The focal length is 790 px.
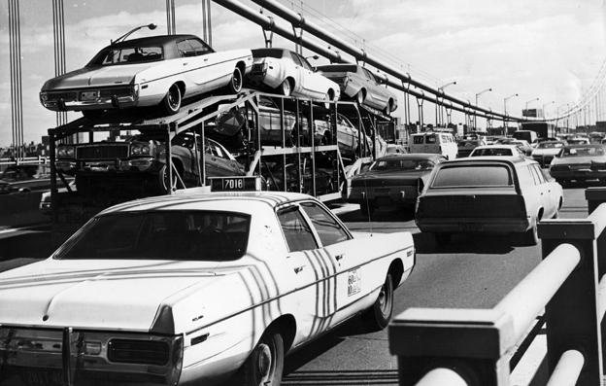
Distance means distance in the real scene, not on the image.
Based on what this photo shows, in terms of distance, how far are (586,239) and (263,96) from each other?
12960 mm

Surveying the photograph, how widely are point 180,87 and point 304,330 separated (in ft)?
28.4

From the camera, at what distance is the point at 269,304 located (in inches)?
182

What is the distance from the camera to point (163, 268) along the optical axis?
4703 millimetres

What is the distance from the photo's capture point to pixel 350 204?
22141mm

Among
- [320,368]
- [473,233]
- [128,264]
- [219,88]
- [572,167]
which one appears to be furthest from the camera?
[572,167]

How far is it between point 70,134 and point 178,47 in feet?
7.69

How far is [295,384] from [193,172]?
808 cm

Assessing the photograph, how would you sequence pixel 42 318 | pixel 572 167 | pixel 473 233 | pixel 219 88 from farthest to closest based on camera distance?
1. pixel 572 167
2. pixel 219 88
3. pixel 473 233
4. pixel 42 318

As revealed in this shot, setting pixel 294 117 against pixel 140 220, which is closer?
pixel 140 220

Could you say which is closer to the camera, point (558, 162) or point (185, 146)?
point (185, 146)

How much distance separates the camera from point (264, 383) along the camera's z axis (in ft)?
15.1

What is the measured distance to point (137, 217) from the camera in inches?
220

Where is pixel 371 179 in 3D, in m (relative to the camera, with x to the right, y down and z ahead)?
(1.50, -0.30, 17.22)

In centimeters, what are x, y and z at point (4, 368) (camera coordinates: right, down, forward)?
(-157, 92, 414)

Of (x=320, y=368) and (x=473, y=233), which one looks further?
(x=473, y=233)

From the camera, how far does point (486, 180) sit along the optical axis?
1243cm

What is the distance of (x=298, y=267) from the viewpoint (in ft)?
16.9

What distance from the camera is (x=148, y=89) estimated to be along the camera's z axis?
481 inches

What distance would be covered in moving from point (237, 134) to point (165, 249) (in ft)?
32.2

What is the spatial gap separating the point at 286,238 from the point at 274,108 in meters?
10.8

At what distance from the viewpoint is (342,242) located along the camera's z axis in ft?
20.2

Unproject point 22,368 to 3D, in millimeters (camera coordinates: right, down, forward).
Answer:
(-1455, 913, 4078)
